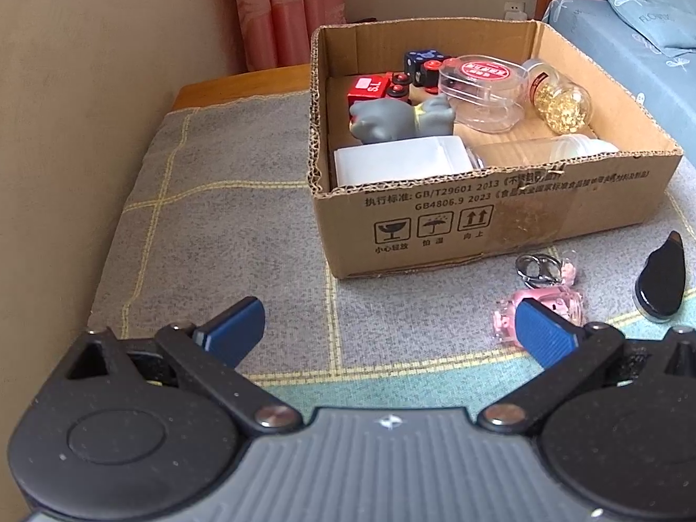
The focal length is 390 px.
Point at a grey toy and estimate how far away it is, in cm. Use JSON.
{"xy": [381, 120], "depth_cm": 26.1}
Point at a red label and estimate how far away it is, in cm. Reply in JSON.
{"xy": [477, 68], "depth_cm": 32.6}
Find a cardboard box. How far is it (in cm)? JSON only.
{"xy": [486, 212], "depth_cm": 21.9}
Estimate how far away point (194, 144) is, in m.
0.34
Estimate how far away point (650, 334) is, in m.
0.21
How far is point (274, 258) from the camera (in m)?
0.26
